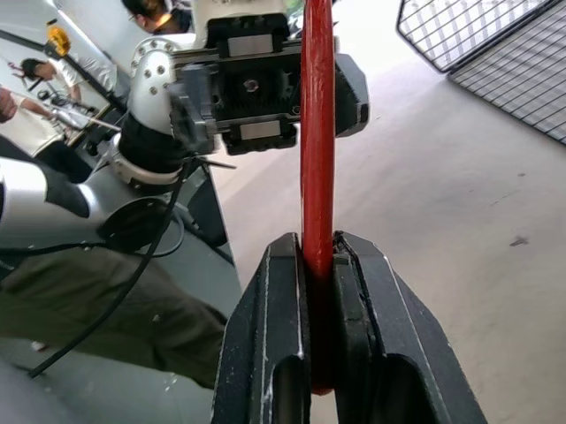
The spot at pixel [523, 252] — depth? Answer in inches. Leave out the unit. 7.3
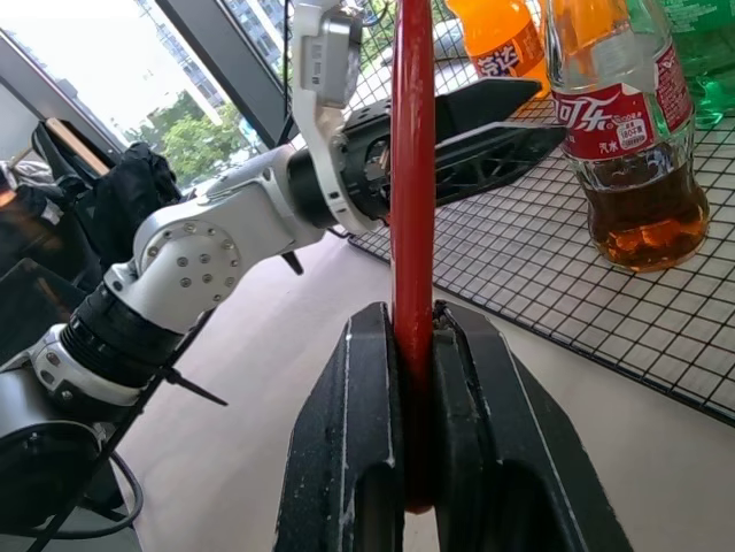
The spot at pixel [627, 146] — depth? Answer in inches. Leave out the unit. 8.1
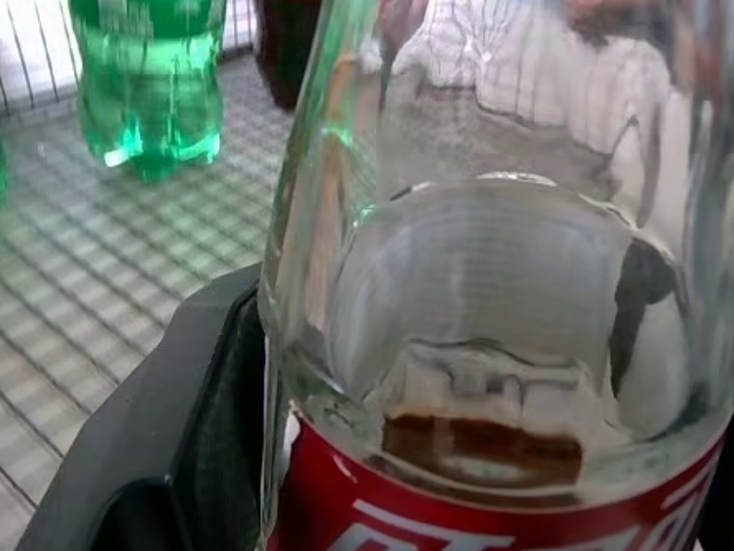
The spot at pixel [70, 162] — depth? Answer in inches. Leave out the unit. 11.7
